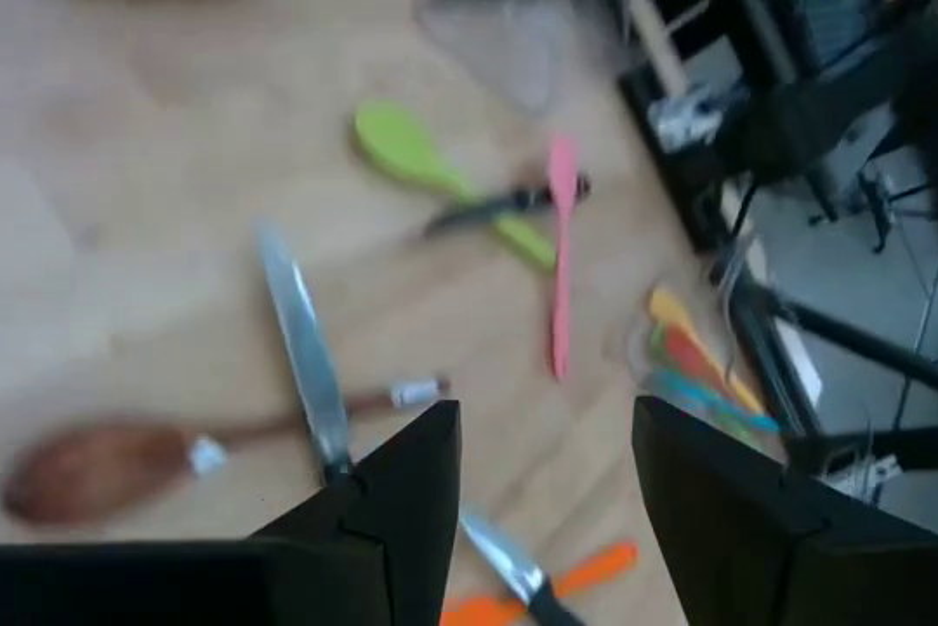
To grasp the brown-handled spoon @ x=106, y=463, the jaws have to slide left.
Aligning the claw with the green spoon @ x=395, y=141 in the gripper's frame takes 3.0 inches to the left and 1.5 inches up.
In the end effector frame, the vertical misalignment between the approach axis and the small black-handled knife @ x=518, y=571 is 8.5 inches down.
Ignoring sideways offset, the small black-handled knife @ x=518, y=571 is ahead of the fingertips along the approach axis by 7.2 inches.
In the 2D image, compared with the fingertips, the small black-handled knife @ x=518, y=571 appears lower.
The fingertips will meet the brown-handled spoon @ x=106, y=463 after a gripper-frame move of 6.6 inches to the left, 3.1 inches down and 3.8 inches forward.
